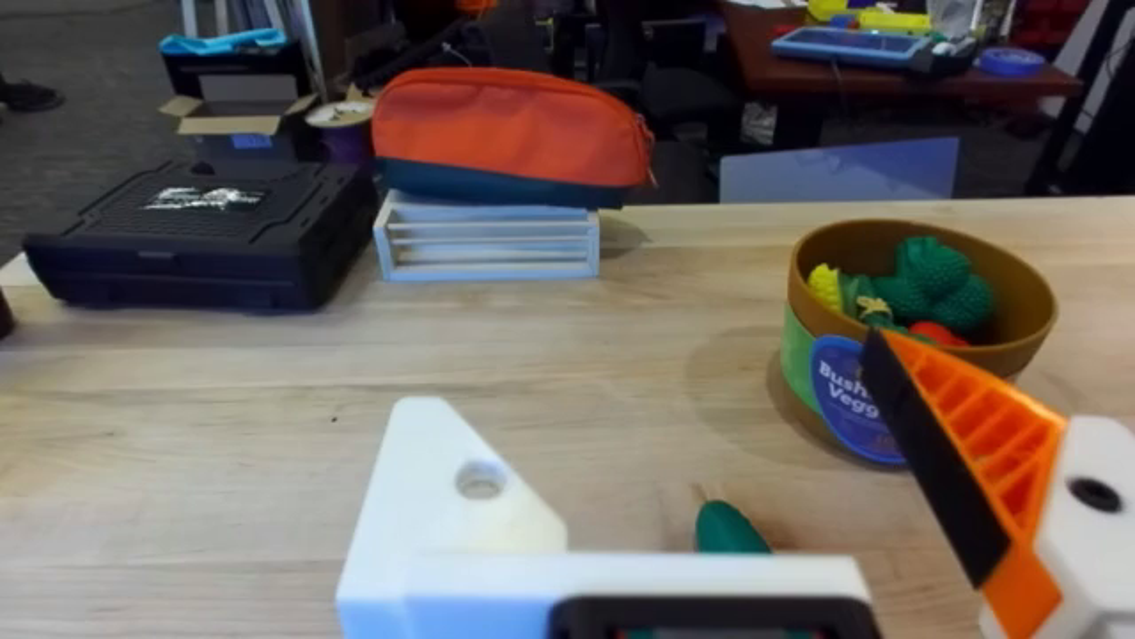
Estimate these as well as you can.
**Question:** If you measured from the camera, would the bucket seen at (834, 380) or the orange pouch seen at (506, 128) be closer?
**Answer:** The bucket

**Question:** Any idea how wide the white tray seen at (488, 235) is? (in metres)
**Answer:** 0.060 metres

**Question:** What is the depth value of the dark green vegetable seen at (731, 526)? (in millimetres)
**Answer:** 315 millimetres

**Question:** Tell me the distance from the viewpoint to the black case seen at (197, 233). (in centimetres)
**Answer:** 47.9 centimetres

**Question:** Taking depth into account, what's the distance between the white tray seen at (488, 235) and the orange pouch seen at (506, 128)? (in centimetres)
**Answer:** 8.7 centimetres

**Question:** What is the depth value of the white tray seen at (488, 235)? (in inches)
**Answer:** 21.2 inches

